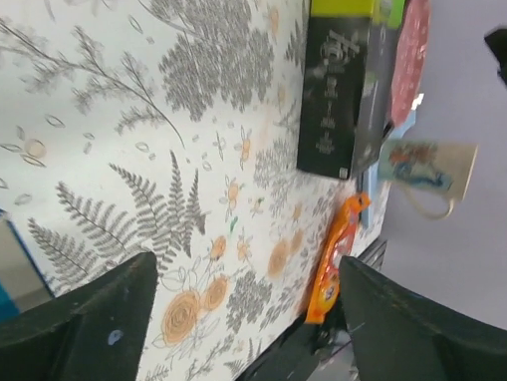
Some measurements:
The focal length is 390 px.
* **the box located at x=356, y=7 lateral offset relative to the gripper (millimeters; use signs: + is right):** +84
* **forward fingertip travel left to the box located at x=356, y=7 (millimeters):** 242
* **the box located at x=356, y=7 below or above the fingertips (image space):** above
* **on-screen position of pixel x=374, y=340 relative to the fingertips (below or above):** below
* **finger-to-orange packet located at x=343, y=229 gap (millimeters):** 379
